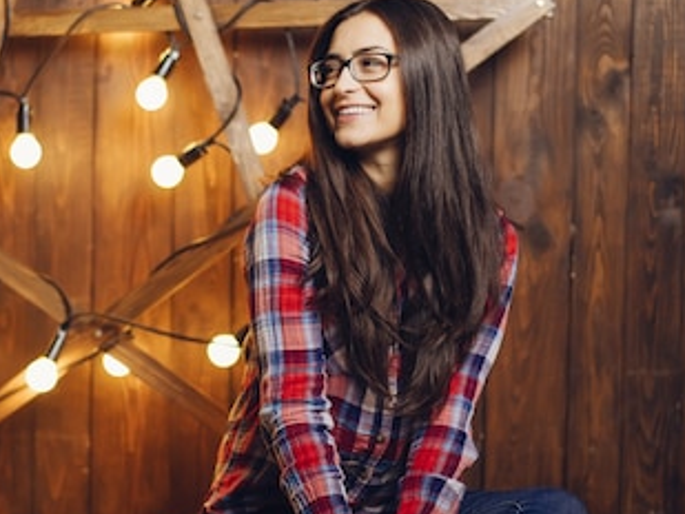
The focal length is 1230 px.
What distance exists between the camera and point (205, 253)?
2208mm

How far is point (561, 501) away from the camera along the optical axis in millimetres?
1834

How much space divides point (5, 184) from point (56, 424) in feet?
1.54

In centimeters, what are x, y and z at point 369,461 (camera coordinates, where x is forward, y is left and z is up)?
(183, -4, -30)

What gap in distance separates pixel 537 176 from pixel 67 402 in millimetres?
1005

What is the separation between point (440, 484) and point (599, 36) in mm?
1056

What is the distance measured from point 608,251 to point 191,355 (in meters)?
0.83

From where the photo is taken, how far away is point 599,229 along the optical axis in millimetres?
2426

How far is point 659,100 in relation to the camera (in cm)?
243

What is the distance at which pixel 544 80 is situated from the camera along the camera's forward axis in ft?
7.88

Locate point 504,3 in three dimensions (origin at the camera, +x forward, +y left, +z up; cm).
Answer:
(227, -29, 46)

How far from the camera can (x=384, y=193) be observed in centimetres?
187

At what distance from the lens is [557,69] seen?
94.7 inches

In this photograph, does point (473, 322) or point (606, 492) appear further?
point (606, 492)

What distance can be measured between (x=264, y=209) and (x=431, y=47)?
0.34 metres

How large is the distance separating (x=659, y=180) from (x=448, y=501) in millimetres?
967

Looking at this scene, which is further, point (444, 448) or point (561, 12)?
point (561, 12)

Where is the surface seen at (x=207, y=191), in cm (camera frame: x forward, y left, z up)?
(234, 26, 12)

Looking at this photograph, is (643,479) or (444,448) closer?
(444,448)

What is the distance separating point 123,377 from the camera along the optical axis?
7.71 ft

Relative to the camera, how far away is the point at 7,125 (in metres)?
2.31
